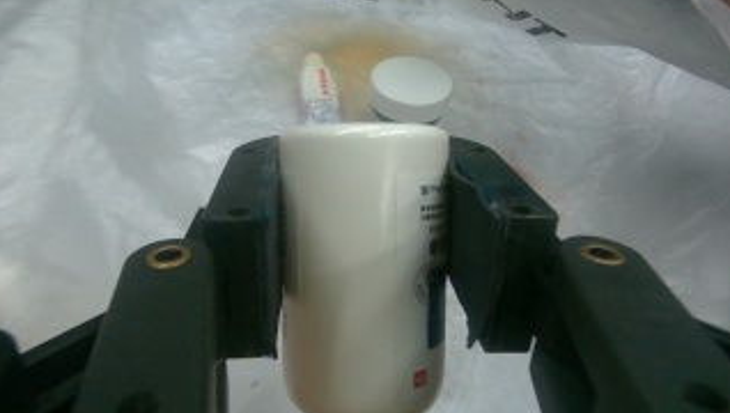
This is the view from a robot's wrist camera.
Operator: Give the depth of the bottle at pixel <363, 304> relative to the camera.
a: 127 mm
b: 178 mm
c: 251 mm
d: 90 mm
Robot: d: 90 mm
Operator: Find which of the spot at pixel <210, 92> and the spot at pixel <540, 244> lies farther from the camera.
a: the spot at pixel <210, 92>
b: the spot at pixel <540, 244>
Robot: a: the spot at pixel <210, 92>
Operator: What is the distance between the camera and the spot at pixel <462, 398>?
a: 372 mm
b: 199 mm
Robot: b: 199 mm
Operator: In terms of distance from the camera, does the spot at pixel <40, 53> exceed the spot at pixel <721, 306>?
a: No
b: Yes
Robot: b: Yes
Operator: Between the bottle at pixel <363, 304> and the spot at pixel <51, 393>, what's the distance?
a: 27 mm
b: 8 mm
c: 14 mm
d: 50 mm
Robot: d: 50 mm
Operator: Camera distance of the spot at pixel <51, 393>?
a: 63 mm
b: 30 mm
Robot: a: 63 mm
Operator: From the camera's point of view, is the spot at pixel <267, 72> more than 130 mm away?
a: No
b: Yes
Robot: b: Yes
